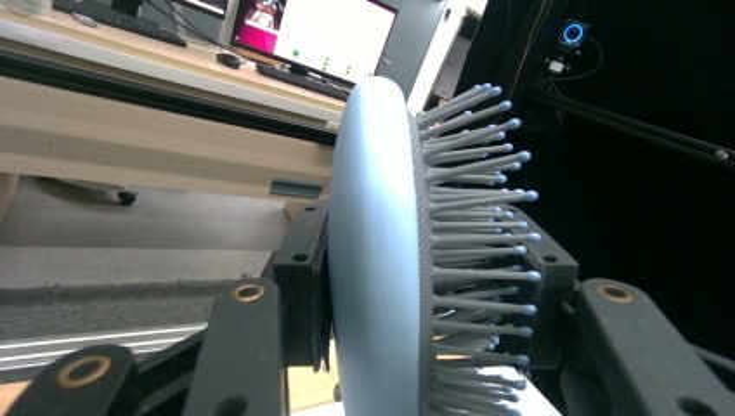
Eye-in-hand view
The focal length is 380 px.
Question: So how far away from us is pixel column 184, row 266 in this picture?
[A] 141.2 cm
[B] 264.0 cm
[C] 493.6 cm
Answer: [A] 141.2 cm

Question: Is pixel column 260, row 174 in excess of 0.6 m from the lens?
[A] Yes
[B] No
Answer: [A] Yes

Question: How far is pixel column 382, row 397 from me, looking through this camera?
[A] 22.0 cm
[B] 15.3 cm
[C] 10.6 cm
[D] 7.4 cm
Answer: [D] 7.4 cm

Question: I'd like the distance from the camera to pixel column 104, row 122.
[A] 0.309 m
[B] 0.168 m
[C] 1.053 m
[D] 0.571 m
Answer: [C] 1.053 m

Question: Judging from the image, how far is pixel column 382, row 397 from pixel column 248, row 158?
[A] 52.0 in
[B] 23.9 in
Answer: [A] 52.0 in

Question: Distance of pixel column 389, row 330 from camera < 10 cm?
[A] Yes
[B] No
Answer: [A] Yes

